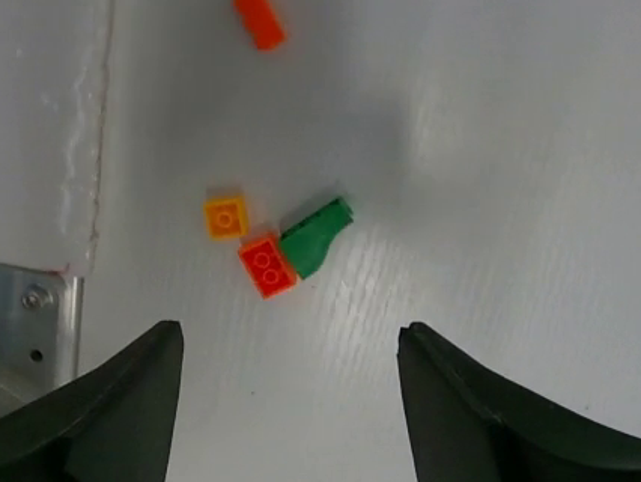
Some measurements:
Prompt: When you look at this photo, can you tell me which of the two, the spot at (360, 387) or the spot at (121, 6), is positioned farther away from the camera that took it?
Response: the spot at (360, 387)

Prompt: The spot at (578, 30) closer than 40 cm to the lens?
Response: yes

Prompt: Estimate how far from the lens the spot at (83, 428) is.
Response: 8.2 cm

